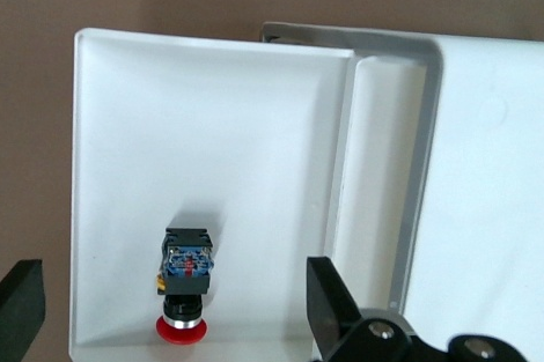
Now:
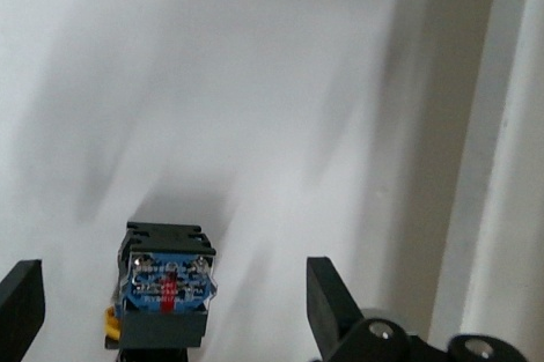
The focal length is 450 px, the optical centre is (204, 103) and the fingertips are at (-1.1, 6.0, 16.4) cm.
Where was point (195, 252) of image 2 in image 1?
[201, 245]
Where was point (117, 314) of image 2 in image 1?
[163, 277]
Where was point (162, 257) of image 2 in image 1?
[184, 248]
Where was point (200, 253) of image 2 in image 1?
[204, 246]
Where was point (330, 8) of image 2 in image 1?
[275, 107]
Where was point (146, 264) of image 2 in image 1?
[176, 252]
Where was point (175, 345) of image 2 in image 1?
[194, 292]
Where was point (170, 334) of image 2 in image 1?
[191, 287]
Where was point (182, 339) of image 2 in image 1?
[197, 289]
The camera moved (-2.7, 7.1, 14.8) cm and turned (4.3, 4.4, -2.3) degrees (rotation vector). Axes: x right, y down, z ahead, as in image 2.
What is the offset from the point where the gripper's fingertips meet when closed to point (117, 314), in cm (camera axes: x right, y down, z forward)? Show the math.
Match in image 1: (163, 277)
Lens distortion: small
Corrected for the turn = (163, 277) rotated by (-4.3, -4.4, 2.3) degrees = (118, 317)
Shift in y = 317 − 314 = 3 px, too small to triangulate
Depth ≈ 17.4 cm
Right of the camera = (x − centre x) × depth ÷ focal length = (117 − 204) × 17.4 ÷ 450 = -3.4 cm
Down from the camera = (y − centre y) × depth ÷ focal length = (314 − 103) × 17.4 ÷ 450 = 8.2 cm
Offset = (right, down, depth) − fingertips = (-3.4, 8.2, 17.4) − (-1.1, 6.0, 16.4) = (-2.3, 2.2, 1.0) cm
Between the fingers? no
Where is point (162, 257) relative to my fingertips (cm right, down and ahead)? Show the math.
Match in image 1: (184, 248)
Lens distortion: small
Corrected for the turn = (184, 248) rotated by (-4.3, -4.4, 2.3) degrees = (141, 286)
Shift in y = 286 − 257 = 29 px
Pixels from centre = 286 − 103 = 183 px
Depth = (focal length × move down − pixels from centre × move ahead) ÷ shift = (450 × 7.1 − 183 × 14.8) ÷ 29 = (3195 − 2708.4) ÷ 29 = 486.6 ÷ 29 = 16.8 cm
Right of the camera = (x − centre x) × depth ÷ focal length = (162 − 204) × 16.8 ÷ 450 = -1.6 cm
Down from the camera = (y − centre y) × depth ÷ focal length = (257 − 103) × 16.8 ÷ 450 = 5.7 cm
Offset = (right, down, depth) − fingertips = (-1.6, 5.7, 16.8) − (-1.1, 6.0, 16.4) = (-0.5, -0.3, 0.4) cm
Between the fingers? maybe
